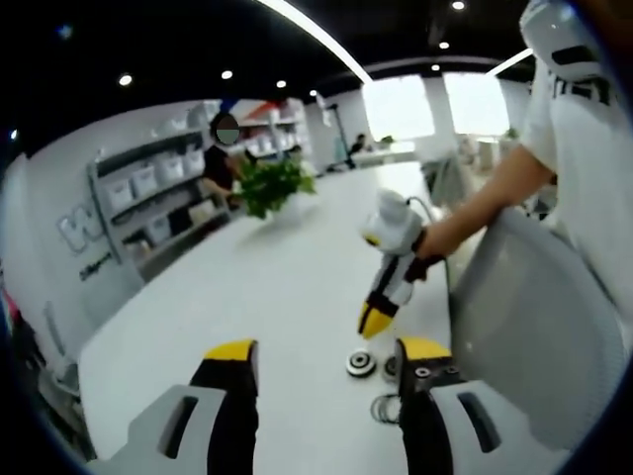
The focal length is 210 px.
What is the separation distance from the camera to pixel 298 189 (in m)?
0.85

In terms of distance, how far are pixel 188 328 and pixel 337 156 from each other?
2.05m

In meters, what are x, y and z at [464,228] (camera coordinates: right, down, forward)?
(0.210, -0.023, 0.260)

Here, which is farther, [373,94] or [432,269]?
[373,94]

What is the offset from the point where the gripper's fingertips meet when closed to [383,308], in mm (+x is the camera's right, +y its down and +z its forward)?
(76, 27, 144)

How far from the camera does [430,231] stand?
0.27 metres

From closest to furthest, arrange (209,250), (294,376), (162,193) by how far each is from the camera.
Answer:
1. (294,376)
2. (209,250)
3. (162,193)

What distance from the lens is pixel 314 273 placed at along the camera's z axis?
53.2 cm

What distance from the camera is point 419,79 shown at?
3.37 m

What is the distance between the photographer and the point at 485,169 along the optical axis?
11.130ft

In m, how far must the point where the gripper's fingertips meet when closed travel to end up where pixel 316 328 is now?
0.27

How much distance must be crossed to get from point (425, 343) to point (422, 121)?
5.21 metres

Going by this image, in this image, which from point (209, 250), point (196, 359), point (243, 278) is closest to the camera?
point (196, 359)

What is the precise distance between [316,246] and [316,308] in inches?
11.00

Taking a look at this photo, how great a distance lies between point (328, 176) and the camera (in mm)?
1911

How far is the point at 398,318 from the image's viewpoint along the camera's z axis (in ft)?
1.09

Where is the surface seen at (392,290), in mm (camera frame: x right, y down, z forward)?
(90, 61, 257)

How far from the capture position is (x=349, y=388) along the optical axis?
9.48 inches

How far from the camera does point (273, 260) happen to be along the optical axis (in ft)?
2.15

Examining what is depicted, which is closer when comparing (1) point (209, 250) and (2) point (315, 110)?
(1) point (209, 250)

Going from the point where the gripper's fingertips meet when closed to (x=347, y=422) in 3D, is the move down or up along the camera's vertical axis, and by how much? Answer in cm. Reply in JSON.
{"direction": "down", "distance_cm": 16.8}

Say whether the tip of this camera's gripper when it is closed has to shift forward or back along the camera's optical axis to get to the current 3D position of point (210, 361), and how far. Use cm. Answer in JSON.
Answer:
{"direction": "back", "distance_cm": 3.8}

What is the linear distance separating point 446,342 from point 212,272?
74.4 centimetres

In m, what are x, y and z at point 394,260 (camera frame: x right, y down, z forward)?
(0.105, 0.025, 0.295)

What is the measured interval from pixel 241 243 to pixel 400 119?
480.1 cm

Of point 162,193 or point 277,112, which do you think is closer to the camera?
point 162,193

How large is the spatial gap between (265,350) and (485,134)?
17.886 feet
